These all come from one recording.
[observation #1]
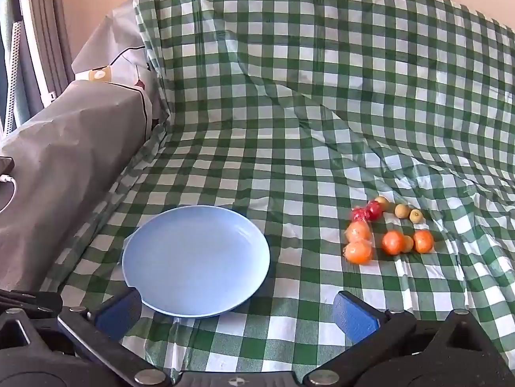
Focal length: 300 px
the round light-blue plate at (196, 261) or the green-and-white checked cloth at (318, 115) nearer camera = The round light-blue plate
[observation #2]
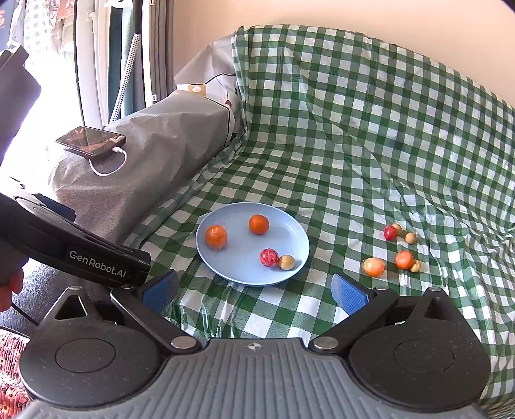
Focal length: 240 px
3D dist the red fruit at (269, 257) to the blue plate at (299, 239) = 84mm
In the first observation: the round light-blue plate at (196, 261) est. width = 195mm
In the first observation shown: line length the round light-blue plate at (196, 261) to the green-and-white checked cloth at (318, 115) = 426mm
